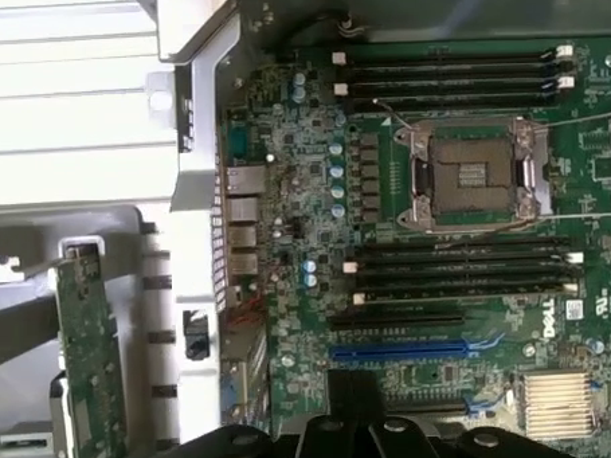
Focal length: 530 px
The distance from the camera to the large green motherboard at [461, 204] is 35.2cm.
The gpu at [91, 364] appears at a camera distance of 32.4cm.
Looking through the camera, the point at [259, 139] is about 35.5cm away.
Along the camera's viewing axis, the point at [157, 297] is 38.1cm out.
